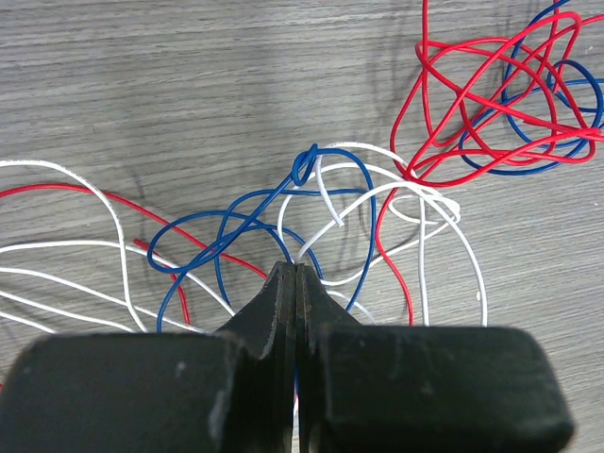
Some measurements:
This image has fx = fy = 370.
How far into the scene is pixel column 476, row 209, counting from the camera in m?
It's roughly 0.189 meters from the lens.
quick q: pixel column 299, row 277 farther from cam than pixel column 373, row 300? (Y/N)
N
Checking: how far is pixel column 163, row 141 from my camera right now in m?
The camera is 0.149 meters from pixel column 163, row 141.
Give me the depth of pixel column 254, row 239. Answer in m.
0.169 meters, roughly.
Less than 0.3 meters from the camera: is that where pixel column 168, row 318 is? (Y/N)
Y
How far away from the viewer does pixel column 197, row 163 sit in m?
About 0.155 meters.
